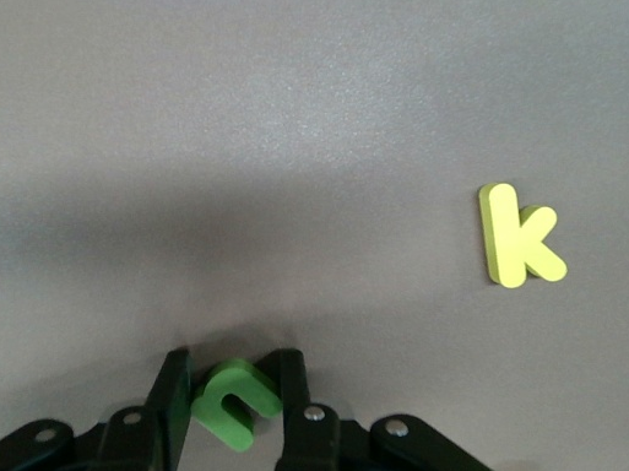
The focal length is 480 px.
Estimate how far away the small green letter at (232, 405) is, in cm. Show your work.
Real span ≈ 2.4 cm
Endpoints: (210, 431), (261, 373)
Span in pixels = √((261 - 210)² + (431 - 373)²) = 77 px
Distance = focal length × real span / span in pixels = 480 × 2.4 / 77 = 15.0 cm
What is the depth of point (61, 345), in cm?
15.4
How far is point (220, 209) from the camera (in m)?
0.153
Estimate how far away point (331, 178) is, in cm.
15.3
